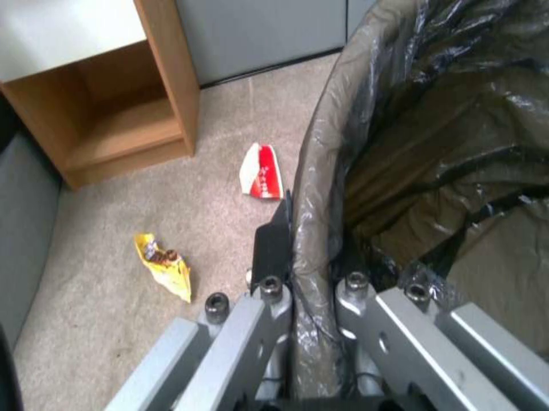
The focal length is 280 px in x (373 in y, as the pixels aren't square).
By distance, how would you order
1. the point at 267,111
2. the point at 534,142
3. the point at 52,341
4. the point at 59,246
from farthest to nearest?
the point at 267,111, the point at 59,246, the point at 52,341, the point at 534,142

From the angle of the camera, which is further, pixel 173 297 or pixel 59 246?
pixel 59 246

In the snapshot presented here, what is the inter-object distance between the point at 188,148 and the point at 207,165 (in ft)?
0.244

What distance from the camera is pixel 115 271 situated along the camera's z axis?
0.652 m

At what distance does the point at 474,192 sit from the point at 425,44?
4.10 inches

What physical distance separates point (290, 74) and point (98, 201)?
69.1 cm

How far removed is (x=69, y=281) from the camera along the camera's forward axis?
66.1 centimetres

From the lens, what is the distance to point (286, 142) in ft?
2.620

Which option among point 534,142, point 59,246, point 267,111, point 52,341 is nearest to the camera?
point 534,142

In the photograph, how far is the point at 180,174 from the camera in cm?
79.9

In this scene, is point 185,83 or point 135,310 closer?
point 135,310

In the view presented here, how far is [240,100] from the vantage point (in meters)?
0.954

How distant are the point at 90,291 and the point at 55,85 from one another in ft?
1.602

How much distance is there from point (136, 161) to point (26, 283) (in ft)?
1.150

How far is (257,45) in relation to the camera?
0.988 meters

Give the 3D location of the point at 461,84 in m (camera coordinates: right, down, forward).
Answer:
(0.114, -0.057, 0.169)

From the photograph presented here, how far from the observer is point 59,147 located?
792mm

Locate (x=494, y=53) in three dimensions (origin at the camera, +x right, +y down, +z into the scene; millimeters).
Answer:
(127, -67, 159)

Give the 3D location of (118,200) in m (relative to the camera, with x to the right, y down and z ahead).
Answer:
(-0.439, -0.017, 0.786)

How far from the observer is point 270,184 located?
68.0 centimetres

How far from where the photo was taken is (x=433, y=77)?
16.0cm

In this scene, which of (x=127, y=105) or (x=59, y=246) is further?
(x=127, y=105)

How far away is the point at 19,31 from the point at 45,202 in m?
0.316
